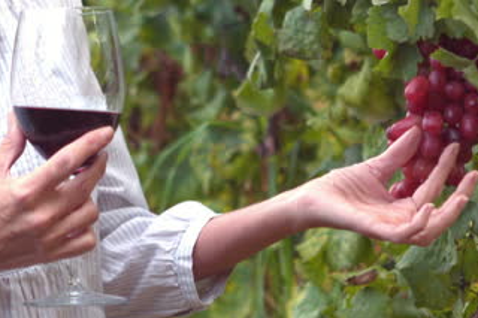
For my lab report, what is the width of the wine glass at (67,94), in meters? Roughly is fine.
0.08 m
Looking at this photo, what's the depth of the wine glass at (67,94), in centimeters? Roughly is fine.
146 cm
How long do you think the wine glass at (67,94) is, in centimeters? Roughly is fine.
23 cm
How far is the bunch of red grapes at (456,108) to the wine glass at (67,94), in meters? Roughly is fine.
0.29 m
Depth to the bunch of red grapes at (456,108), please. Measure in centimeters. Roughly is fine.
143 cm
